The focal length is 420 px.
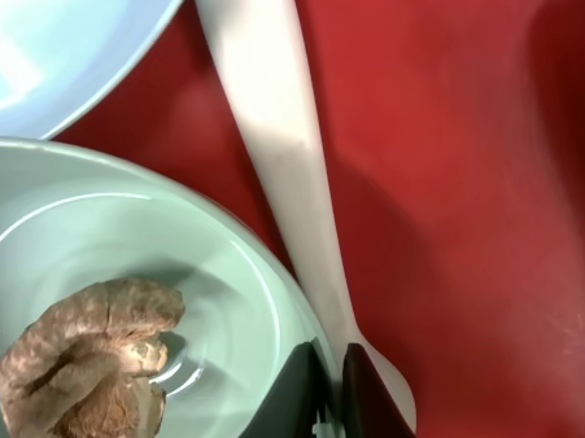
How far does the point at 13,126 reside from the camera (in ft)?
0.34

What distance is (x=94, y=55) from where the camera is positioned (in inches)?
3.98

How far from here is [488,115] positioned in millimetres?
108

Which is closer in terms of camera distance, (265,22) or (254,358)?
(265,22)

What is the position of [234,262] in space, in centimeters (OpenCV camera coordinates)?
(-1.5, 1.2, 11.4)

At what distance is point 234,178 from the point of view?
11.2cm

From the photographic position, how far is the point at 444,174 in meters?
0.11

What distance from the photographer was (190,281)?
0.12 metres

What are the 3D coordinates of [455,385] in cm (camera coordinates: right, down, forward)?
(5.3, 5.4, 13.1)

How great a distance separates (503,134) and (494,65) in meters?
0.02

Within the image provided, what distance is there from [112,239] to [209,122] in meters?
0.04

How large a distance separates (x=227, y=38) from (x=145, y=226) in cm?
5.0

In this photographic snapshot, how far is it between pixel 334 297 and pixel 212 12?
0.08 metres

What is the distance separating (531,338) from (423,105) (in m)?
0.08

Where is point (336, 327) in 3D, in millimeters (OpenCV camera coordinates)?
(12, 30, 116)

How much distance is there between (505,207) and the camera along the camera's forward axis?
0.12 meters

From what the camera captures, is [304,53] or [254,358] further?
[254,358]

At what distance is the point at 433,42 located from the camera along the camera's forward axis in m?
0.10

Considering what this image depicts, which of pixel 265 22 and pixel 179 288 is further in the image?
pixel 179 288

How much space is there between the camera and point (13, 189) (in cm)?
10.6
